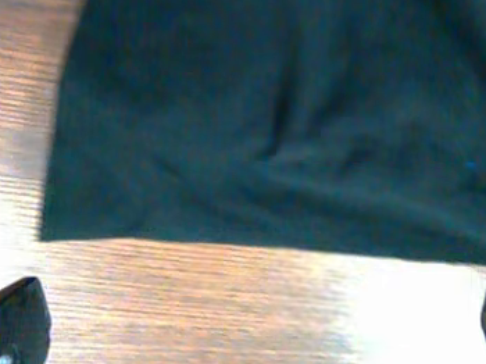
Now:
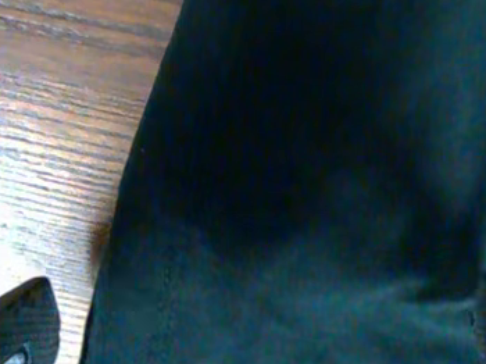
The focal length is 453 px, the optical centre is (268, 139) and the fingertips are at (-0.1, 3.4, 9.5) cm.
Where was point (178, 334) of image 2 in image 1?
[103, 184]
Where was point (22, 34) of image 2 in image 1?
out of view
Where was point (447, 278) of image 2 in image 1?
[281, 140]
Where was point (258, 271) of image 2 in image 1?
[153, 135]
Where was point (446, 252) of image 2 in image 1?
[277, 122]
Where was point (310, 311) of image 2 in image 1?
[190, 167]
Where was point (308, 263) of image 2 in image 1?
[184, 130]
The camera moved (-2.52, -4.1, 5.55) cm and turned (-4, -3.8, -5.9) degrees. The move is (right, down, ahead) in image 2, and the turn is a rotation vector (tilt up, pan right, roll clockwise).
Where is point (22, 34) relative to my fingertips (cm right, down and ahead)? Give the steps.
Same point in image 1: out of view, so can't triangulate
Depth ≈ 9.2 cm
Right of the camera = (x - centre x) × depth / focal length = (22 - 268) × 9.2 / 453 = -5.0 cm
Down from the camera = (y - centre y) × depth / focal length = (34 - 139) × 9.2 / 453 = -2.1 cm
From the fingertips = (right, down, depth) - fingertips = (-5.0, -2.1, 9.2) - (-0.1, 3.4, 9.5) = (-4.9, -5.5, -0.3) cm
Between the fingers? no
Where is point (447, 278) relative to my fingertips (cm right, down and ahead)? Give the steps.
Same point in image 1: (281, 140)
Lens distortion: small
With the camera's turn undone = (281, 140) rotated by (4, 3.8, 5.9) degrees = (313, 111)
Parallax in y = 111 - 278 = -167 px
Pixels from centre = 111 - 139 = -28 px
Depth = (focal length × move down - pixels from centre × move ahead) / parallax = (453 × (-4.1) - (-28) × 5.55) / (-167) = (-1857.3 - (-155.4)) / (-167) = -1701.9 / (-167) = 10.2 cm
Right of the camera = (x - centre x) × depth / focal length = (447 - 268) × 10.2 / 453 = 4.0 cm
Down from the camera = (y - centre y) × depth / focal length = (278 - 139) × 10.2 / 453 = 3.1 cm
From the fingertips = (right, down, depth) - fingertips = (4.0, 3.1, 10.2) - (-0.1, 3.4, 9.5) = (4.1, -0.3, 0.7) cm
Between the fingers? maybe
